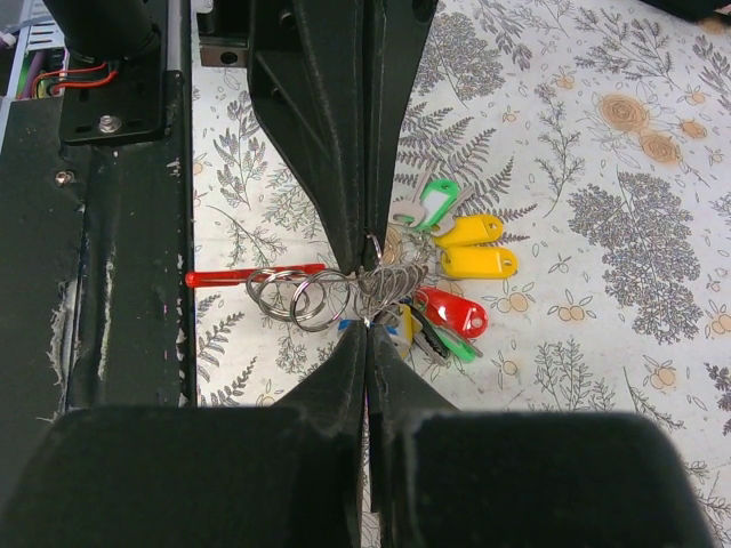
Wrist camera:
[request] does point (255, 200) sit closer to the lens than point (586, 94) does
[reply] Yes.
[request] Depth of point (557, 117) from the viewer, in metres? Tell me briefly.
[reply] Estimated at 0.346 m.
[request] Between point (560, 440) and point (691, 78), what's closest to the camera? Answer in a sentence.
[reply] Point (560, 440) is in front.
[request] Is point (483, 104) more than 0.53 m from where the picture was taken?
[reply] No.
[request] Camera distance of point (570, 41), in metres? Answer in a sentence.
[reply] I'd estimate 0.386 m.
